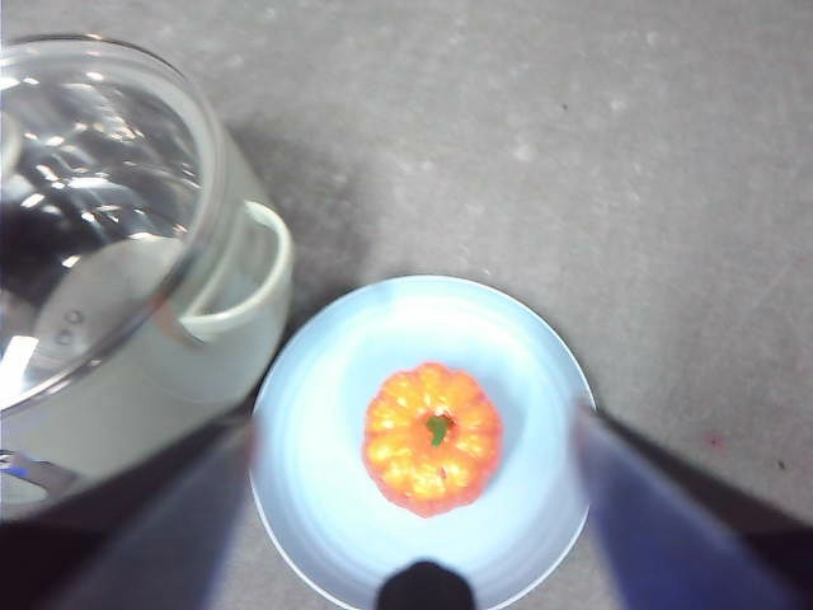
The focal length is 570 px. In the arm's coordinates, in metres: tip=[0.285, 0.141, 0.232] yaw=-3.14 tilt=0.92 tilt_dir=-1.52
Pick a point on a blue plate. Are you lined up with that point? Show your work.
Blue plate: pixel (332, 524)
Where the gripper would land if lowered vertically: (436, 551)
Gap right in the image: about -0.059 m
Gap up in the image: about 0.014 m
Image right, in the arm's axes = (cos(yaw), sin(yaw)) = (cos(-3.14), sin(-3.14)) = (-1.000, -0.002)
Image up, in the arm's axes = (-sin(yaw), cos(yaw)) = (0.002, -1.000)
Move = gap right * image right + gap up * image up = -0.059 * (-1.000, -0.002) + 0.014 * (0.002, -1.000) = (0.059, -0.014) m
Target = tip + move = (0.285, 0.141) + (0.059, -0.014) = (0.344, 0.127) m
Distance to move = sqrt(0.059^2 + (-0.014)^2) = 0.061 m
Lined up (within 0.02 m)? 0.061 >= 0.02, so no
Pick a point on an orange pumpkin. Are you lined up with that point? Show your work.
Orange pumpkin: pixel (433, 431)
Where the gripper would land if lowered vertically: (436, 551)
Gap right in the image: about 0.001 m
Gap up in the image: about 0.048 m
Image right, in the arm's axes = (cos(yaw), sin(yaw)) = (cos(-3.14), sin(-3.14)) = (-1.000, -0.002)
Image up, in the arm's axes = (-sin(yaw), cos(yaw)) = (0.002, -1.000)
Move = gap right * image right + gap up * image up = 0.001 * (-1.000, -0.002) + 0.048 * (0.002, -1.000) = (-0.001, -0.048) m
Target = tip + move = (0.285, 0.141) + (-0.001, -0.048) = (0.284, 0.093) m
Distance to move = sqrt((-0.001)^2 + (-0.048)^2) = 0.048 m
Lined up (within 0.02 m)? 0.048 >= 0.02, so no
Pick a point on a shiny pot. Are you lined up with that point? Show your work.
Shiny pot: pixel (147, 250)
Where the gripper would land if lowered vertically: (436, 551)
Gap right in the image: about -0.200 m
Gap up in the image: about 0.190 m
Image right, in the arm's axes = (cos(yaw), sin(yaw)) = (cos(-3.14), sin(-3.14)) = (-1.000, -0.002)
Image up, in the arm's axes = (-sin(yaw), cos(yaw)) = (0.002, -1.000)
Move = gap right * image right + gap up * image up = -0.200 * (-1.000, -0.002) + 0.190 * (0.002, -1.000) = (0.200, -0.190) m
Target = tip + move = (0.285, 0.141) + (0.200, -0.190) = (0.485, -0.049) m
Distance to move = sqrt(0.200^2 + (-0.190)^2) = 0.276 m
Lined up (within 0.02 m)? 0.276 >= 0.02, so no
